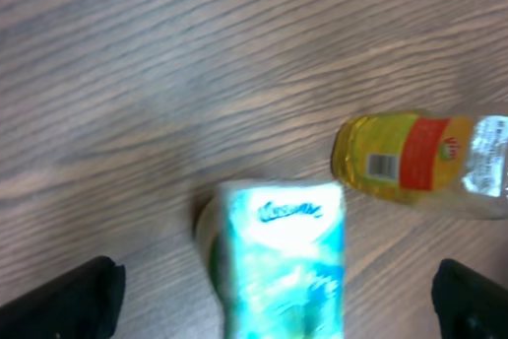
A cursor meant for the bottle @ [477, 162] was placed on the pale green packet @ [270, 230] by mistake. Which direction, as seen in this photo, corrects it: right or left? right
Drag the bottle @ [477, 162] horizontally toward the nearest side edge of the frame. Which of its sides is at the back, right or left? left
